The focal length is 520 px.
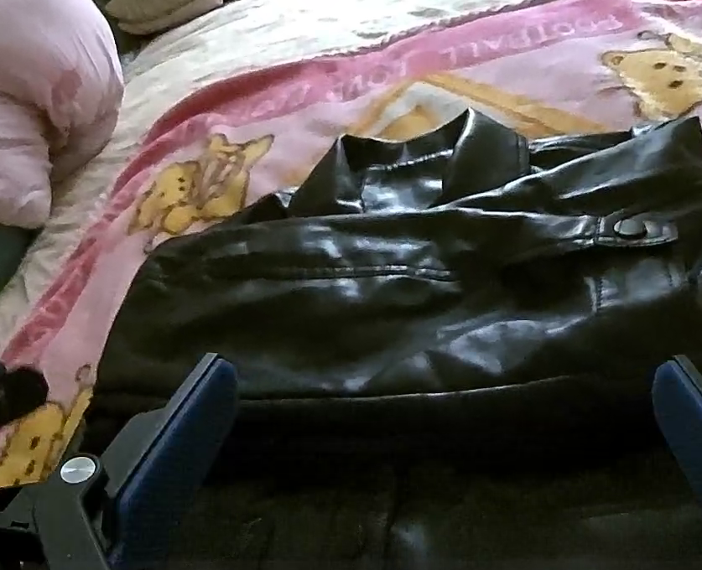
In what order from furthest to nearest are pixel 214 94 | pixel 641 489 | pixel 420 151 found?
pixel 214 94
pixel 420 151
pixel 641 489

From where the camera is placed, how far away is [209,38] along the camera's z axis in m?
1.328

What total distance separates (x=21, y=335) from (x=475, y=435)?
52.8 centimetres

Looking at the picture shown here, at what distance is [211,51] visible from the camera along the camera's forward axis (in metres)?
1.188

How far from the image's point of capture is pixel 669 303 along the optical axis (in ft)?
0.639

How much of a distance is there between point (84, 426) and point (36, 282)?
413 millimetres

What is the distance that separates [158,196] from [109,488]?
0.580 metres

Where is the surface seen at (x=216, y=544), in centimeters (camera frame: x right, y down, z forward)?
(-7.4, 13.4, 23.6)

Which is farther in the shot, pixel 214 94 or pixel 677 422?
pixel 214 94

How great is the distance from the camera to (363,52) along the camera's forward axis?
28.47 inches

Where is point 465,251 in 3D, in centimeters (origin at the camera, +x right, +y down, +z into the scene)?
(6.5, -1.9, 28.5)

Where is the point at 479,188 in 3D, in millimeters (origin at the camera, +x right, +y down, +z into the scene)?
(88, -67, 343)

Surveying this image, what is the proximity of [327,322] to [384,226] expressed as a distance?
7.8 cm

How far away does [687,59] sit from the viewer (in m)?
0.391

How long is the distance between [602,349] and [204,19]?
184.0 centimetres

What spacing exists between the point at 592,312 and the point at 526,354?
36 mm

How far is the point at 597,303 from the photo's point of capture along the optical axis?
0.215 m

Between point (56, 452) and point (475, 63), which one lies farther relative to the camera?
point (475, 63)

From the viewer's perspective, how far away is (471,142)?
368 mm

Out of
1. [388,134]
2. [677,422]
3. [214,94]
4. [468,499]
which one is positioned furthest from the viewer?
[214,94]

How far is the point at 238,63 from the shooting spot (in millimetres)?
985

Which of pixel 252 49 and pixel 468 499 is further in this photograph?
pixel 252 49

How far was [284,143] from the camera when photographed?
0.577 metres
